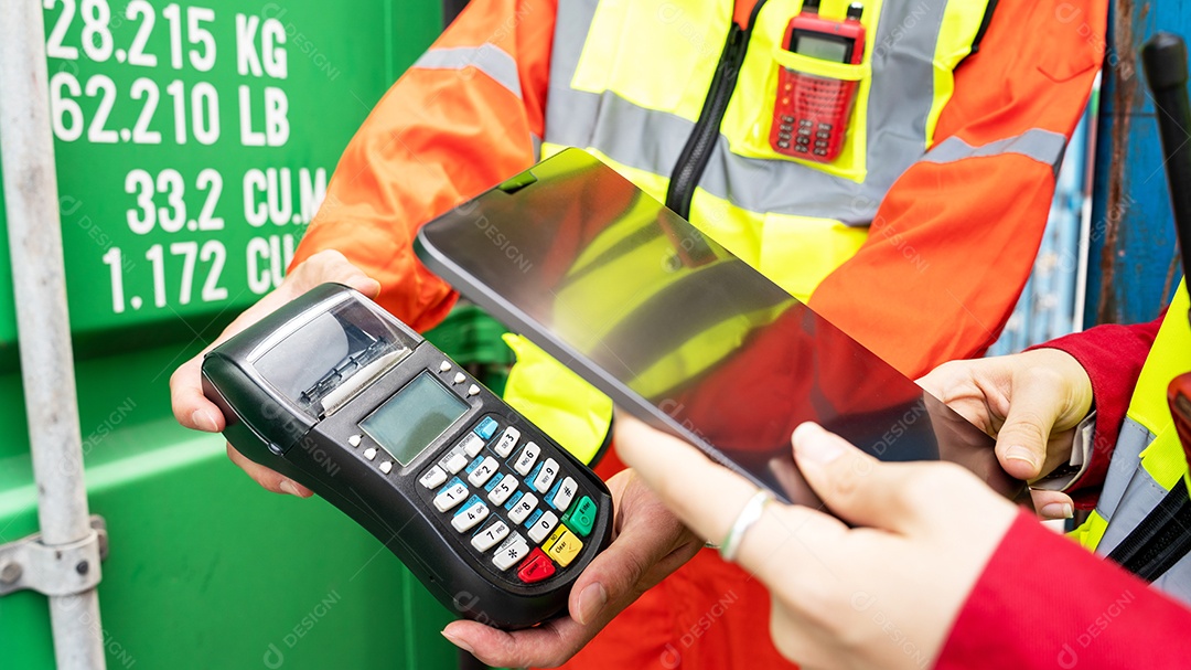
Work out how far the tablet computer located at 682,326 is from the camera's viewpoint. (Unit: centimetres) 45.8 centimetres
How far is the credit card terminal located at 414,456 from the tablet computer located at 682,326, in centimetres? 12.1 centimetres
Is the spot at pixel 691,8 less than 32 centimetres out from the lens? No
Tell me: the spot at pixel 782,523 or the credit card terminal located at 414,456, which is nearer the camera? The spot at pixel 782,523
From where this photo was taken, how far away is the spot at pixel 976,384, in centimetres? 58.5 centimetres
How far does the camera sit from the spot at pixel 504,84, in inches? 28.1 inches
